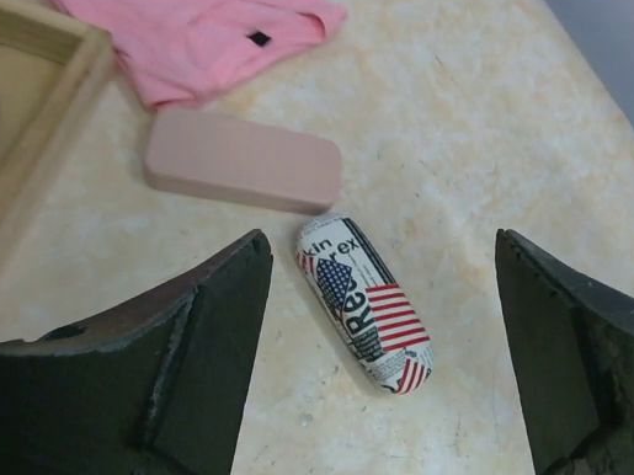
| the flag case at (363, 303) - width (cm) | 6.1 |
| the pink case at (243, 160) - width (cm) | 7.2 |
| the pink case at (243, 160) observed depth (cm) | 40.8 |
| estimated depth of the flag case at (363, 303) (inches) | 14.9 |
